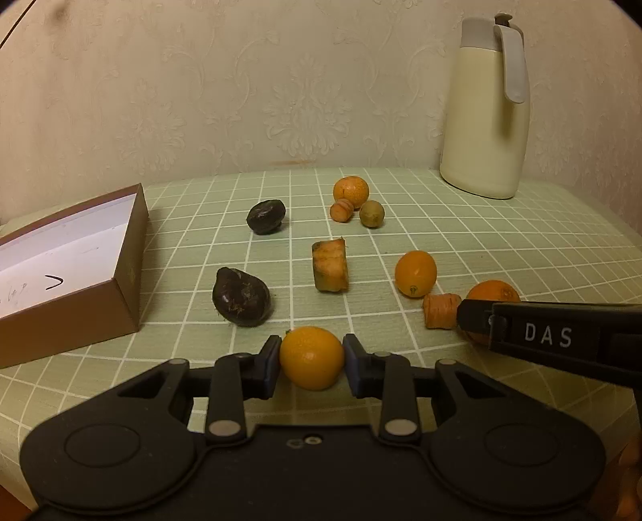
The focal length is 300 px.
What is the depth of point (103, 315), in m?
0.159
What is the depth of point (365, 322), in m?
0.188
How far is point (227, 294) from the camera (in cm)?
17.5
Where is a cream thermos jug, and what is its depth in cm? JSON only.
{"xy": [487, 108], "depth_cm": 29.3}
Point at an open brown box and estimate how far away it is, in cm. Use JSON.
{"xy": [72, 264], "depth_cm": 24.6}
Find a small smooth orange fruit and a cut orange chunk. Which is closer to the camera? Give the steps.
Small smooth orange fruit: at (312, 357), depth: about 12.9 cm
Cut orange chunk: at (329, 266), depth: about 19.4 cm
Compare the depths: 12.9 < 19.4
Closer: small smooth orange fruit
